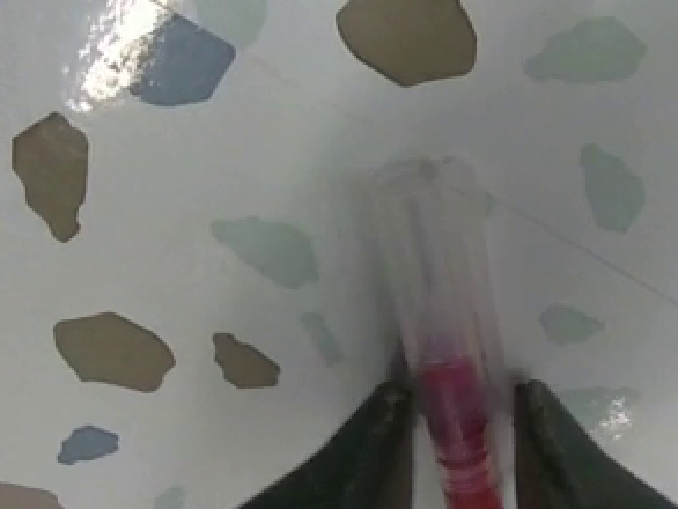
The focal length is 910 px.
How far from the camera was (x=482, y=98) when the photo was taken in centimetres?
12.7

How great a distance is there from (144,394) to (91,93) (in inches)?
2.00

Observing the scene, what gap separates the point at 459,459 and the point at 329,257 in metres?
0.038

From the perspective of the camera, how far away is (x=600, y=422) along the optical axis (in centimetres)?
14.8

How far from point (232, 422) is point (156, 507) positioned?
25 millimetres

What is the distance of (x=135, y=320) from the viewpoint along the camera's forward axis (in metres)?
0.150

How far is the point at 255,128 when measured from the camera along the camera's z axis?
133 millimetres

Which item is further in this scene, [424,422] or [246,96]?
[424,422]

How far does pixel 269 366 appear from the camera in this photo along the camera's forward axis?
151 mm

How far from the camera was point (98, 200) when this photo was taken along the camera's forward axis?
0.141 meters

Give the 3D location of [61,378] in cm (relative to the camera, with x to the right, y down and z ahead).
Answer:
(-4.5, 2.1, 15.7)

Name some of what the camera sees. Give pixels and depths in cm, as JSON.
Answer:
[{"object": "thin red pen", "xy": [436, 262], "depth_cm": 13.9}]

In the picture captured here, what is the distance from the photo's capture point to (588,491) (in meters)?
0.092

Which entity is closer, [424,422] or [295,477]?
[295,477]

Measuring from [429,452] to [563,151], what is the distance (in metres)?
0.057

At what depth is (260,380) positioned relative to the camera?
0.500 ft

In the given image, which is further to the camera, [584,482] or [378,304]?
[378,304]

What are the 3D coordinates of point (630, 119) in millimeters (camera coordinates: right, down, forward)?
(41, -19, 125)
